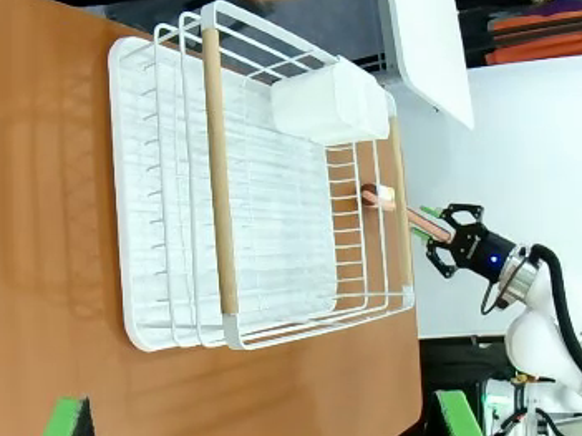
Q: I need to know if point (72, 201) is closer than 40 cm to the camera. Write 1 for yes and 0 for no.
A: 0
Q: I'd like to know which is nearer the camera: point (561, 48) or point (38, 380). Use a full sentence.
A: Of the two, point (561, 48) and point (38, 380), the one nearest the camera is point (38, 380).
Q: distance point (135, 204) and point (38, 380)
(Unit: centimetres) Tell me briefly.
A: Straight-line distance, point (135, 204) to point (38, 380): 20 cm.
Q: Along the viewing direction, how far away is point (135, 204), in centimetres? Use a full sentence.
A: In this image, the depth of point (135, 204) is roughly 57 cm.
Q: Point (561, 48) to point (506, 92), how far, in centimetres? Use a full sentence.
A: In the real scene, point (561, 48) and point (506, 92) are separated by 47 cm, point to point.
